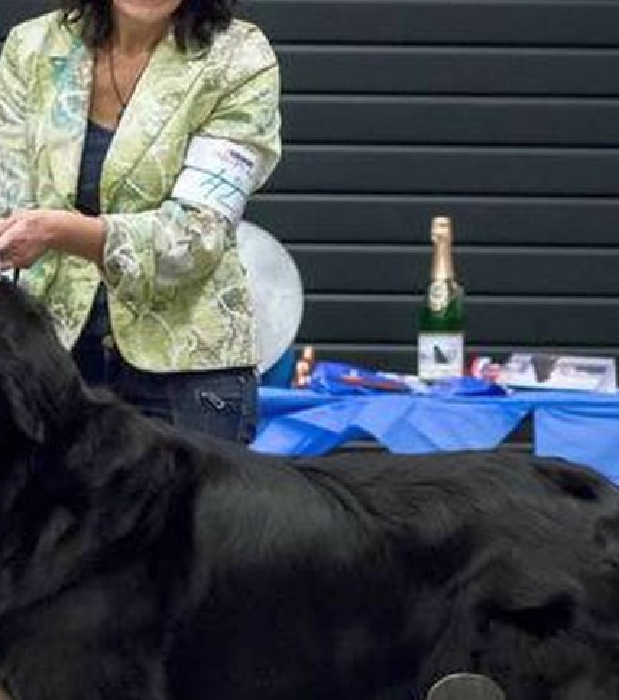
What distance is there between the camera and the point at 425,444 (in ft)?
36.4

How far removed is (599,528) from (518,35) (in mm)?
5606

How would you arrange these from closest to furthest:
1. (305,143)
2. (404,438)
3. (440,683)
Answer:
1. (440,683)
2. (404,438)
3. (305,143)

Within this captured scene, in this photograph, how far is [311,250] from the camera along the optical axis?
13.5 m

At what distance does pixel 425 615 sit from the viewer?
25.9ft

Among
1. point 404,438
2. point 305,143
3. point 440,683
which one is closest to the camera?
point 440,683

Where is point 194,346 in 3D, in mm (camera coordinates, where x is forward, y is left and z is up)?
(8556, 208, 7)

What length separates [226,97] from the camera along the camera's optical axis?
858 centimetres

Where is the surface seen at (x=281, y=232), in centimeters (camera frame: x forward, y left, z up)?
(1348, 8, 34)

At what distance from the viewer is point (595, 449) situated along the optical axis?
436 inches

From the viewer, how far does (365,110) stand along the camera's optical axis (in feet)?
44.4

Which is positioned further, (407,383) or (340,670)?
(407,383)

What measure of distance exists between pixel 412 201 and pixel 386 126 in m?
0.23

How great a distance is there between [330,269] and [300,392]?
7.21 ft

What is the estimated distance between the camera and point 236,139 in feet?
28.2

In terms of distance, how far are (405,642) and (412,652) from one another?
0.02 meters

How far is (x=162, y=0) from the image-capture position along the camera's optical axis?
27.8ft

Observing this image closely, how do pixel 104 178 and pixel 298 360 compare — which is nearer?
pixel 104 178

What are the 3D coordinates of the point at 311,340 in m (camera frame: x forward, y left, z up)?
(13.45, -0.01, 0.03)

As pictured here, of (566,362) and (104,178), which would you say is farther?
(566,362)

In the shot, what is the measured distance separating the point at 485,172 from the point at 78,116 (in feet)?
16.8

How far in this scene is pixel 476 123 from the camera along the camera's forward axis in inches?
533

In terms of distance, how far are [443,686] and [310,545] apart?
40cm
